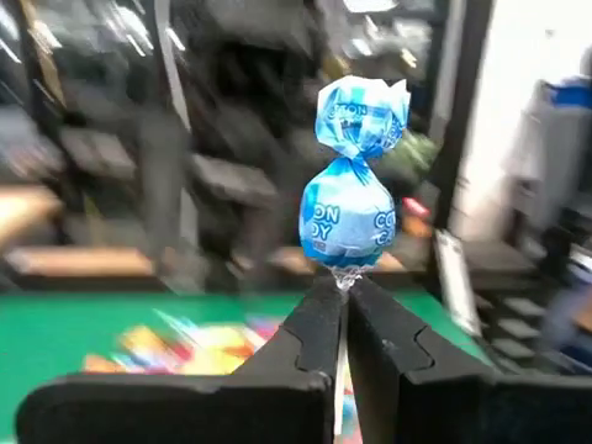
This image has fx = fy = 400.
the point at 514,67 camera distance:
313.3 cm
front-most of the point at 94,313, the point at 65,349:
the point at 65,349
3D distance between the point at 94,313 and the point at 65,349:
8.2 cm
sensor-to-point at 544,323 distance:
71.6 cm
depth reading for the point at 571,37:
301.9 cm
